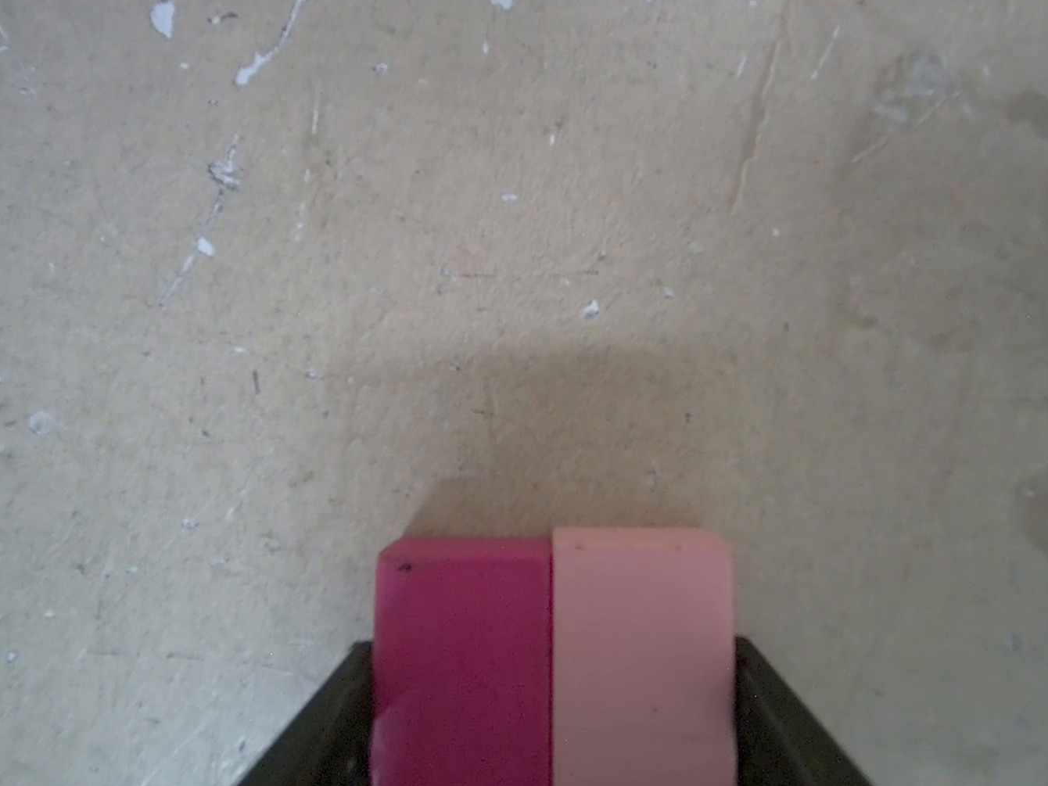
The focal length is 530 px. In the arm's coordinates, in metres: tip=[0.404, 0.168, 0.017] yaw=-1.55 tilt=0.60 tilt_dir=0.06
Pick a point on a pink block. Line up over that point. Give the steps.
Pink block: at (646, 741)
Where the gripper would land: (542, 674)
Error right in the picture ~ 0.017 m
Error up in the picture ~ -0.004 m
Picture right, in the arm's axes = (cos(yaw), sin(yaw)) = (cos(-1.55), sin(-1.55)) = (0.021, -1.000)
Picture up, in the arm's axes = (-sin(yaw), cos(yaw)) = (1.000, 0.021)
Move = error right * picture right + error up * picture up = 0.017 * (0.021, -1.000) + (-0.004) * (1.000, 0.021) = (-0.004, -0.017) m
Target = tip + move = (0.404, 0.168) + (-0.004, -0.017) = (0.400, 0.151) m
Length of the move = sqrt((-0.004)**2 + (-0.017)**2) = 0.017 m
Lined up before the move (within 0.02 m)? 0.017 < 0.02, so yes
